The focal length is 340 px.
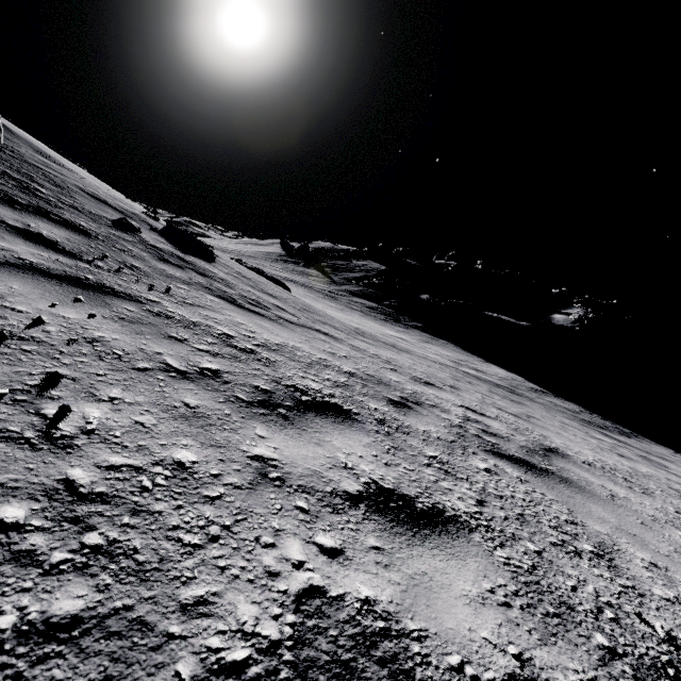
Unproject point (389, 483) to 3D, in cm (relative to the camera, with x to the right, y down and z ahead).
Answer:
(28, 81, 193)

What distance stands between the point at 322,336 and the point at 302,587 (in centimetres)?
502

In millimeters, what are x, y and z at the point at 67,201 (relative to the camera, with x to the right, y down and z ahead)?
(-4183, -2128, 5219)

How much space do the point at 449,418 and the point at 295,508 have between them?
313 centimetres

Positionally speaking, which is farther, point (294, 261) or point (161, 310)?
point (294, 261)

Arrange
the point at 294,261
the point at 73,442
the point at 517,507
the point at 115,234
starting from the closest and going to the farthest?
the point at 73,442, the point at 517,507, the point at 115,234, the point at 294,261

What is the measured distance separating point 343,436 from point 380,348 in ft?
22.8

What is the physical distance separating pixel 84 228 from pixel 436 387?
19.4 feet

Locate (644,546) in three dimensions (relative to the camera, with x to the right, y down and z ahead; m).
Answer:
(2.35, 1.59, 2.63)

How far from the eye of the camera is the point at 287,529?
50.0 inches

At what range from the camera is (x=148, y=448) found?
1.36m

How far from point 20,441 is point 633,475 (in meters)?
7.96

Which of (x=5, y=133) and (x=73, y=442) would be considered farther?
(x=5, y=133)

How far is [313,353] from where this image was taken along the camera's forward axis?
4195 millimetres

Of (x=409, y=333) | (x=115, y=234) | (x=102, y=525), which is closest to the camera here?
(x=102, y=525)

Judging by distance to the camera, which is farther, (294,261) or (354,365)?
(294,261)

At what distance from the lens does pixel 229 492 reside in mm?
1321

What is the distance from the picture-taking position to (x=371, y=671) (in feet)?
2.98

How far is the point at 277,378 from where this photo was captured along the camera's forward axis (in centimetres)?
276

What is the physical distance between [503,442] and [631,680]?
3.00 m

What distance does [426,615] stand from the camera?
115 centimetres

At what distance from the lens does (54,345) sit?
176cm

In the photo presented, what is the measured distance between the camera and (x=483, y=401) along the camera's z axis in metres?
7.40
